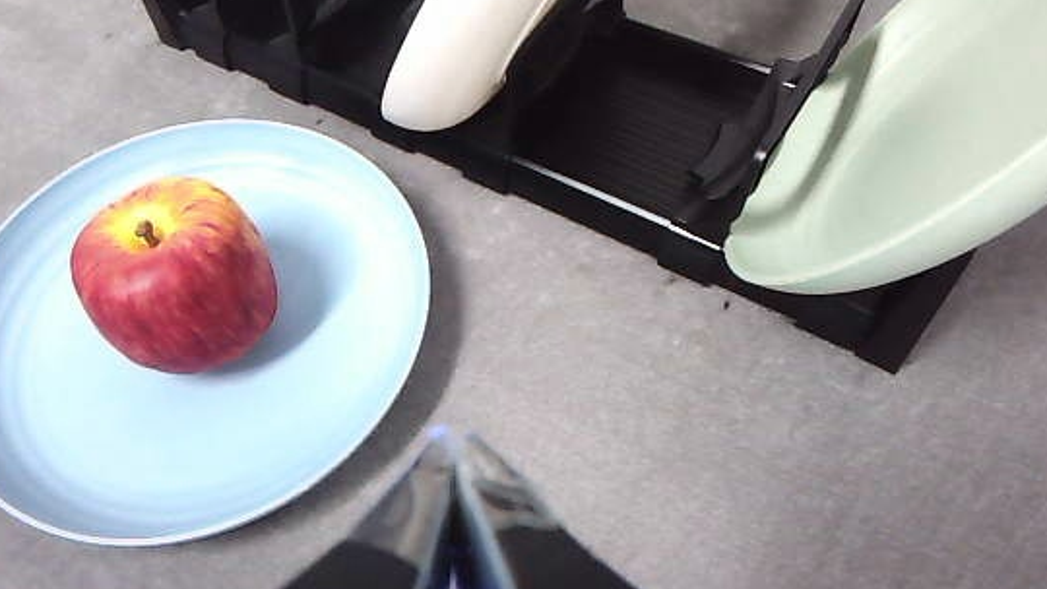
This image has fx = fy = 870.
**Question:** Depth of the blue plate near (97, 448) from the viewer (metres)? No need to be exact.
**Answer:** 0.34 metres

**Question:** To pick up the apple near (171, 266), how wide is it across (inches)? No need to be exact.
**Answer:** 3 inches

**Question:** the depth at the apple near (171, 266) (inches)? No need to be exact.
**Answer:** 12 inches

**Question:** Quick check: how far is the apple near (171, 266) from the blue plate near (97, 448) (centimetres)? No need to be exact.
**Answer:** 9 centimetres

